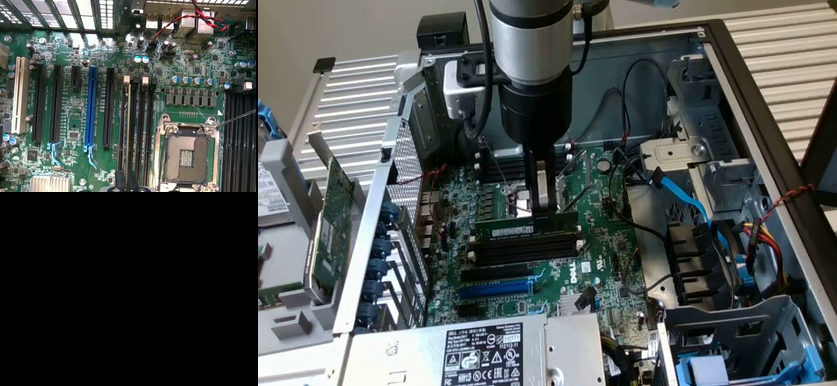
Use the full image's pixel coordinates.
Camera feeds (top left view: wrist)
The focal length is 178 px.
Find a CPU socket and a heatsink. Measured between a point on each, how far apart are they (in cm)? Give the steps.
CPU socket: pixel (188, 155), depth ≈ 21.1 cm
Heatsink: pixel (49, 191), depth ≈ 20.3 cm
Offset in the image plane ≈ 16.8 cm
Depth offset = 21.1 - 20.3 = 0.8 cm
Straight-line distance = √(offset in the image plane² + depth offset²) = √(16.8² + 0.8²) = 16.8 cm
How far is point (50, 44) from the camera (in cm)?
21.3
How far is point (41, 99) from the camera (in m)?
0.209
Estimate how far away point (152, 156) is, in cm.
21.0
